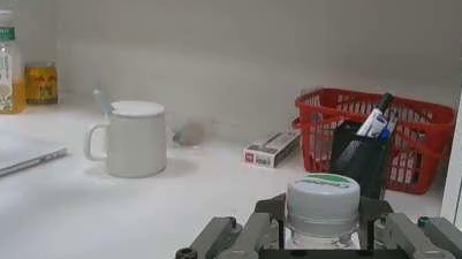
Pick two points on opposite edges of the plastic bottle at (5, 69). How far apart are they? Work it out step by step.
Physical size: about 20.1 cm
Edge pixels: (5, 10), (5, 113)
Size in the image = 113 - 10 = 103 px
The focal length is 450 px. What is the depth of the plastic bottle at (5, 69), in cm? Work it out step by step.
Distance from the camera = focal length * physical size / size in the image = 450 * 20.1 / 103 = 87.8 cm
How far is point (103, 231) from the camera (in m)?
0.506
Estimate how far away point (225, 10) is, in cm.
92.0
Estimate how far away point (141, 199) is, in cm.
58.8
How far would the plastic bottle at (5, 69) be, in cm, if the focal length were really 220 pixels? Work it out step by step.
Distance from the camera = focal length * physical size / size in the image = 220 * 20.1 / 103 = 42.9 cm
